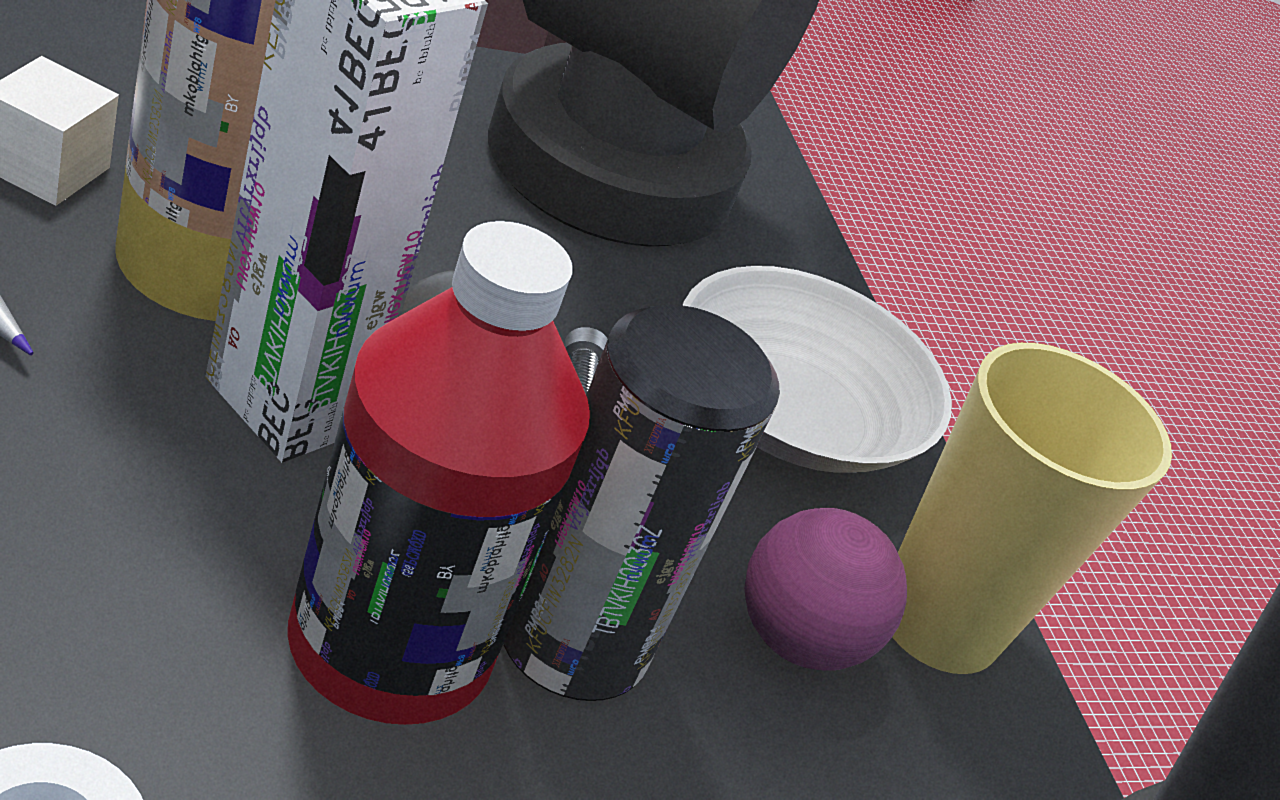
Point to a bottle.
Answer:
[441, 486]

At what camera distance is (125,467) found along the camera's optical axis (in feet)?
1.832

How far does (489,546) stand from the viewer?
466mm

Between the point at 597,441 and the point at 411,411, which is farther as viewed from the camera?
the point at 597,441

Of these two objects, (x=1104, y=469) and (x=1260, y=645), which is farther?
(x=1104, y=469)

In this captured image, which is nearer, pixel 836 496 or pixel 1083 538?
pixel 1083 538

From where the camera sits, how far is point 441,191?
0.734 meters

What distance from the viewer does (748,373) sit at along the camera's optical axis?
47.9cm

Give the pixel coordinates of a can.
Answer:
(641, 497)

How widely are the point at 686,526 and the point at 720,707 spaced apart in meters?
0.099

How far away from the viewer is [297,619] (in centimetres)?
51.5

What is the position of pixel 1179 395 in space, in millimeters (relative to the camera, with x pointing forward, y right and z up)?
(2330, 765, 6)

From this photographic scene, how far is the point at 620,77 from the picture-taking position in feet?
2.359

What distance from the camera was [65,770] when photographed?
0.447 metres

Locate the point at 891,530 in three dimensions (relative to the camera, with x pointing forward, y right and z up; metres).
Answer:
(0.657, 0.101, -0.052)

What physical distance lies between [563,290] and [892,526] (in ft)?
0.869

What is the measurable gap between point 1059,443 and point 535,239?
0.801 feet

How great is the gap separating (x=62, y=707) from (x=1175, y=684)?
1.612m

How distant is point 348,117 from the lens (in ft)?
1.621
